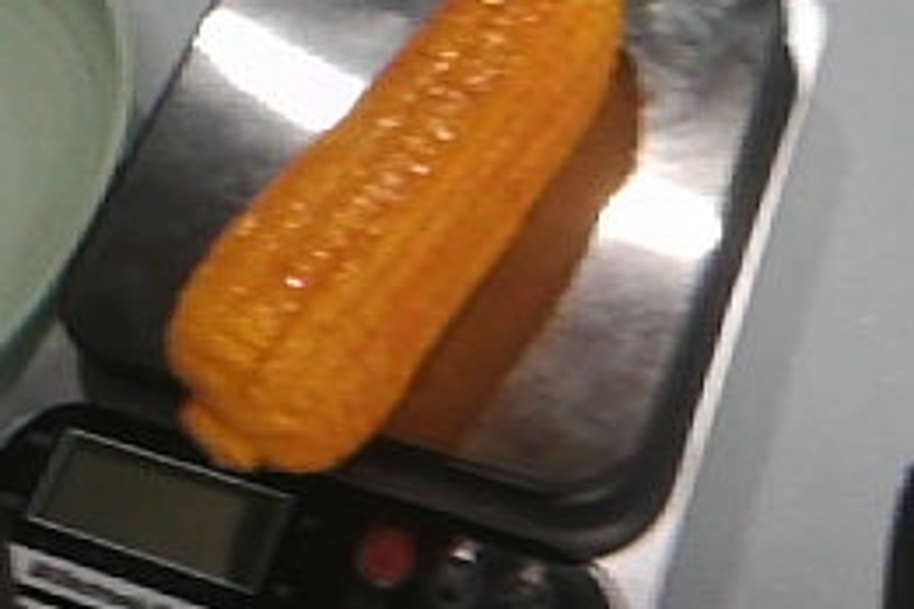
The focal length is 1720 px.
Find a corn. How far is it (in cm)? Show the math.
Location: (330, 288)
Edges: (318, 137), (496, 261)
Size in pixels = sqrt((496 - 318)^2 + (261 - 137)^2) = 217 px
Actual size: about 4.4 cm
Distance from the camera = focal length * actual size / size in pixels = 1720 * 4.4 / 217 = 34.9 cm
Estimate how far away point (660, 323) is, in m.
0.346
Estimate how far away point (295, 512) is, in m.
0.353
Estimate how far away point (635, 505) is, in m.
0.337
